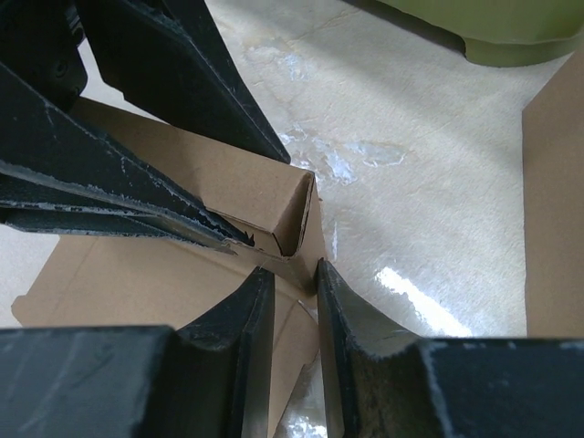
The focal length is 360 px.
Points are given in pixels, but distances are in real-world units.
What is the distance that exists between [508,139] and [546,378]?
0.176 meters

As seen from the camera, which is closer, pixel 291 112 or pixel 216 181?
pixel 216 181

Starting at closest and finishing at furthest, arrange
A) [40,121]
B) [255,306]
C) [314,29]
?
1. [40,121]
2. [255,306]
3. [314,29]

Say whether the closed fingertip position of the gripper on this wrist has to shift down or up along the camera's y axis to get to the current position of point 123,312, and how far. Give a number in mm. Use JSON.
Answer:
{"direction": "down", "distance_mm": 30}

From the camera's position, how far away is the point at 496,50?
0.174 m

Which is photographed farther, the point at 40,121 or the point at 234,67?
the point at 234,67

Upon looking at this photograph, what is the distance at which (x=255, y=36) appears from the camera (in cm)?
22.5

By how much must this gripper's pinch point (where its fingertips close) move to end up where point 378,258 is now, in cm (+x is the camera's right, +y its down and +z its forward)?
(4.0, -0.1, 2.6)

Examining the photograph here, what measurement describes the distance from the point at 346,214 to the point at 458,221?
0.054m

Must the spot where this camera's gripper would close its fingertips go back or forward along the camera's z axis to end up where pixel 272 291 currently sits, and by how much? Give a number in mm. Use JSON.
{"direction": "back", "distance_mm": 44}

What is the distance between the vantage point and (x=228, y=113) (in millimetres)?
117

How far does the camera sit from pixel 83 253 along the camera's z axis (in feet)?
0.687

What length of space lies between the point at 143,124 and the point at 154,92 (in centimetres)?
1.3

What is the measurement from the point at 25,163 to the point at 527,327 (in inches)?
7.24

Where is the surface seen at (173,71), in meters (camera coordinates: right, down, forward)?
(-0.038, -0.047, 0.108)

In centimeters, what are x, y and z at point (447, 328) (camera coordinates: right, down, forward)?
(6.7, 4.7, 16.2)

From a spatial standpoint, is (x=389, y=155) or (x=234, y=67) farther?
(x=389, y=155)

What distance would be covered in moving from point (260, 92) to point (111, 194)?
0.150m

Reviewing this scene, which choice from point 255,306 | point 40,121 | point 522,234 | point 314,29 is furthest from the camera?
point 314,29

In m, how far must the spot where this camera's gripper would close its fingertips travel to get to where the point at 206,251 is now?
0.067

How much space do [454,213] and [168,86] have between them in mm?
137

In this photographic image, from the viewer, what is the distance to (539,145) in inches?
6.20

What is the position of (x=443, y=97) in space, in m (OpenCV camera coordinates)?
(0.076, -0.068, 0.189)

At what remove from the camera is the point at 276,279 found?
117mm

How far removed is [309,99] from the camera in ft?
0.675

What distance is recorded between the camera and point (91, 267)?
205 millimetres

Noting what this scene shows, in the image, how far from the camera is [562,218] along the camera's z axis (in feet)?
0.443
